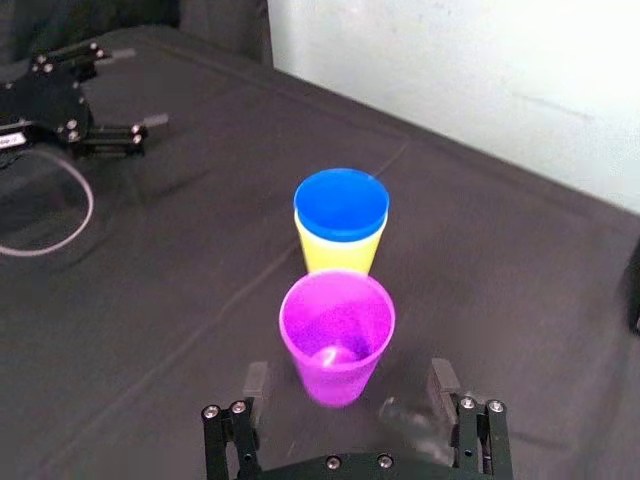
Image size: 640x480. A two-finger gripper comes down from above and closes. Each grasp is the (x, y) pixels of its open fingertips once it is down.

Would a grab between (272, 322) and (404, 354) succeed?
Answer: Yes

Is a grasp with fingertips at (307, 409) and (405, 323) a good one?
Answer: Yes

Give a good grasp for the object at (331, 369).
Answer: [[267, 335], [406, 343]]

